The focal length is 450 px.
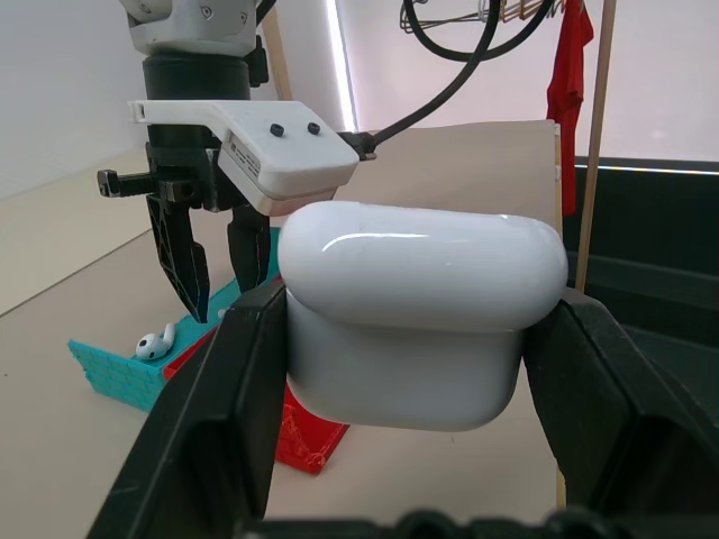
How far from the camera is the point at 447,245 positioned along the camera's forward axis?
0.07 meters

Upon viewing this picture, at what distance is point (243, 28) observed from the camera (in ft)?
0.63

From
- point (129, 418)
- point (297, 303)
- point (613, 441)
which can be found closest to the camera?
point (613, 441)

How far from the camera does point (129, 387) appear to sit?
21.1 cm

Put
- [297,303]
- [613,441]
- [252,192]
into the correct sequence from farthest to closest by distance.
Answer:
1. [252,192]
2. [297,303]
3. [613,441]

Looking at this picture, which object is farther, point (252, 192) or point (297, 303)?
point (252, 192)

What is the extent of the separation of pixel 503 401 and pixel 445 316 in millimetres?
28

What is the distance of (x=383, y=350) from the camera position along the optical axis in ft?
0.28

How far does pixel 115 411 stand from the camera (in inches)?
8.71

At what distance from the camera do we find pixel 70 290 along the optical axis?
360 mm

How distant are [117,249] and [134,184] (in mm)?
263

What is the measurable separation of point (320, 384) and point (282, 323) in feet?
0.05

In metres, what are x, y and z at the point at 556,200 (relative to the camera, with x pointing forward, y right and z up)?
(0.379, 0.172, 0.063)

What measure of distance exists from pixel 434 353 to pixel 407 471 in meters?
0.10

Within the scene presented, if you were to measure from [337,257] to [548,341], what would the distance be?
1.70 inches

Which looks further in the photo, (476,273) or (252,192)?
(252,192)

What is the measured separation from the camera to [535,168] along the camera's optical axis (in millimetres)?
454

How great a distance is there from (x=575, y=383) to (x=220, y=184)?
6.00 inches

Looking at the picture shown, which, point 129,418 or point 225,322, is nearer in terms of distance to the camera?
point 225,322

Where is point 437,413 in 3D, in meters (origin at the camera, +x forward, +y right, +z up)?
(0.089, 0.016, -0.029)

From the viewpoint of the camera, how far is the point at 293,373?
8.9 centimetres

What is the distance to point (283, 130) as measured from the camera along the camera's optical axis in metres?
0.16

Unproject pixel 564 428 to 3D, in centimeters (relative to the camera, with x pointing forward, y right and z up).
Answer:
(7.4, 3.5, -2.6)
